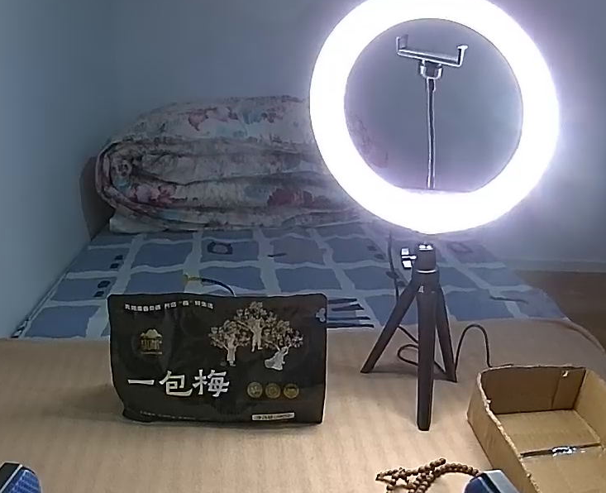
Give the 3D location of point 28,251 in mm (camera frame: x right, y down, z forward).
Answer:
(-514, -4, 864)

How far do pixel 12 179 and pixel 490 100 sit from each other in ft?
5.339

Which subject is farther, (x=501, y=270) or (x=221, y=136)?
(x=221, y=136)

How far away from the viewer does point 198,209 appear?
127.0cm

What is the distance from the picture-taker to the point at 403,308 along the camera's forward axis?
1.959 feet

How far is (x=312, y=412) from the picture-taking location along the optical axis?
53.8 cm

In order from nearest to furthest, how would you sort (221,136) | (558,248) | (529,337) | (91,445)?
1. (91,445)
2. (529,337)
3. (221,136)
4. (558,248)

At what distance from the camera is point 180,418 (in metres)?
0.531

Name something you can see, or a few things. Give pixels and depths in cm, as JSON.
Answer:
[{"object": "small tripod", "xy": [427, 304], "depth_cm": 56.2}, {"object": "black snack bag", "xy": [219, 360], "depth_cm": 52.9}, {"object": "empty cardboard box", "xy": [579, 459], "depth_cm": 47.1}]

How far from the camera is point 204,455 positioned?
484 millimetres

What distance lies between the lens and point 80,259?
1.093 meters

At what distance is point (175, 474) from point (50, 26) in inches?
38.52

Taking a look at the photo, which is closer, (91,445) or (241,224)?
(91,445)

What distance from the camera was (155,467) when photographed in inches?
18.06

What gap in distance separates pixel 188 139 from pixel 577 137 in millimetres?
1576

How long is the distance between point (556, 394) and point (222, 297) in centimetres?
42.1

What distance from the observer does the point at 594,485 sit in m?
0.431

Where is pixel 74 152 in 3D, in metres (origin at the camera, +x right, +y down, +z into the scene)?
(-0.552, -0.248, 1.157)
